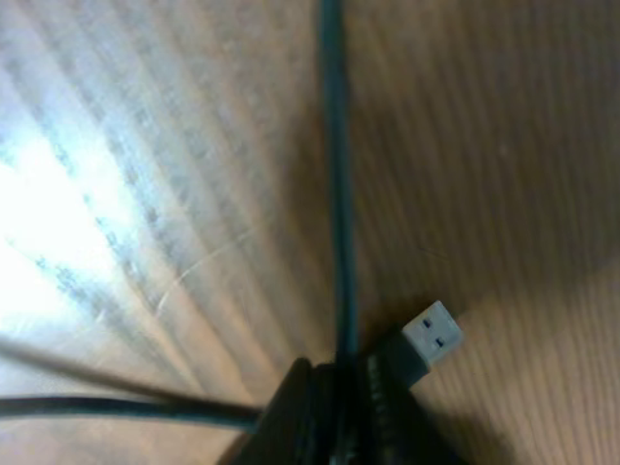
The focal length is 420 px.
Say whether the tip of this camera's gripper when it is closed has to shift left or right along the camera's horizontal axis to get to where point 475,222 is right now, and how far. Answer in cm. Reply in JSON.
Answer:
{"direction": "right", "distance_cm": 3.9}

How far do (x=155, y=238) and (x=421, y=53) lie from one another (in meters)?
0.070

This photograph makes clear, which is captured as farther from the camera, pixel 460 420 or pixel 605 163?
pixel 460 420

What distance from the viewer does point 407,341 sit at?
112 mm

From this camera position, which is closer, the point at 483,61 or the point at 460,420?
the point at 483,61

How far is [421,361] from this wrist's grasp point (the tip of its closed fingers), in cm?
3.3

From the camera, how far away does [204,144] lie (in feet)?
0.291

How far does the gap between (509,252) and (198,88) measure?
87 mm

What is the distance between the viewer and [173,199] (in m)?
0.093

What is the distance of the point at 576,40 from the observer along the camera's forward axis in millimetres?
90

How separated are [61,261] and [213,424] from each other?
6.1cm

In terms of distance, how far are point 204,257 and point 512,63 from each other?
0.082 metres

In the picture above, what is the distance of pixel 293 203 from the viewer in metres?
0.097

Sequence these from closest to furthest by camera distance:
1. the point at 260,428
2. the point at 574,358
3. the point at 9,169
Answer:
1. the point at 260,428
2. the point at 9,169
3. the point at 574,358

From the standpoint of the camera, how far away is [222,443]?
124 mm

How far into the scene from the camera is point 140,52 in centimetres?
8.0

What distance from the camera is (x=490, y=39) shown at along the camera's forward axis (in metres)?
0.088

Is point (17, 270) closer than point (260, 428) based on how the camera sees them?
No

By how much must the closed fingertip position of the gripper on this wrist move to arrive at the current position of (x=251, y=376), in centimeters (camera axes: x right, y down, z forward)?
(-1.9, 0.5, 2.0)

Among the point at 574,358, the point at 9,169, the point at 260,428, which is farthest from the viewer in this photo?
the point at 574,358

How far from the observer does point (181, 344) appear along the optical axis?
0.108m

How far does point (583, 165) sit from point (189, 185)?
3.79 inches

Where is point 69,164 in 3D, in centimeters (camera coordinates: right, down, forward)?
(-4.9, -1.4, 8.7)

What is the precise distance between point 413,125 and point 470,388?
0.280ft

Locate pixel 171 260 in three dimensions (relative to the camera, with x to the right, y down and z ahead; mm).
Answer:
(-32, 6, 98)

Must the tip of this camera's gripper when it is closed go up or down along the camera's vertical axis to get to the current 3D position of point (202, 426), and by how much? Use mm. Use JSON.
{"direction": "down", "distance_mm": 21}

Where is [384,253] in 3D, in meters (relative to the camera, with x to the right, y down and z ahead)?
(0.019, 0.005, 0.104)
